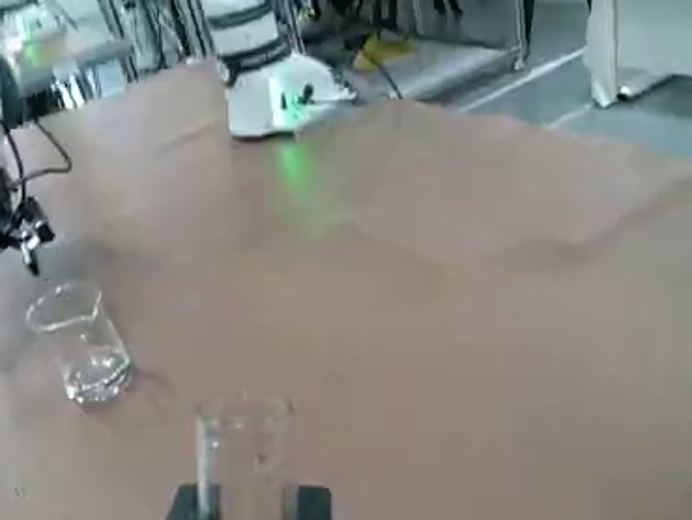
Q1. Quick one: depth of the surface at (619, 326)?
(A) 1078 millimetres (B) 383 millimetres (C) 643 millimetres
A1. (C) 643 millimetres

Q2. I want to know how far the surface at (378, 128) is from the camera.
(A) 1168 millimetres (B) 374 millimetres (C) 661 millimetres
A2. (A) 1168 millimetres

Q3. How far away does the surface at (547, 66) sit from the point where this was shot?
(A) 5288 millimetres (B) 3480 millimetres
A3. (B) 3480 millimetres

